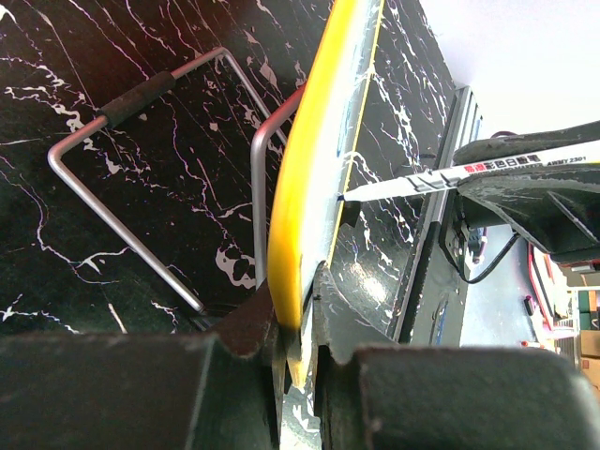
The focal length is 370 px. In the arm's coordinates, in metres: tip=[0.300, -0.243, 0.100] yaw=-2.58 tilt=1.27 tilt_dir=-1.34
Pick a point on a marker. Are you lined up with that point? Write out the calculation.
Marker: at (429, 182)
Where the gripper would land if lowered straight down: (182, 289)
Error right in the image ≈ 0.052 m
Error up in the image ≈ 0.047 m
Image right, in the arm's axes = (cos(yaw), sin(yaw)) = (cos(-2.58), sin(-2.58)) = (-0.846, -0.533)
Image up, in the arm's axes = (-sin(yaw), cos(yaw)) = (0.533, -0.846)
Move = error right × image right + error up × image up = 0.052 × (-0.846, -0.533) + 0.047 × (0.533, -0.846) = (-0.019, -0.067) m
New position = tip + move = (0.300, -0.243) + (-0.019, -0.067) = (0.281, -0.310) m
Length of the move = √((-0.019)² + (-0.067)²) = 0.070 m
Lined up (within 0.02 m)? 0.070 ≥ 0.02, so no
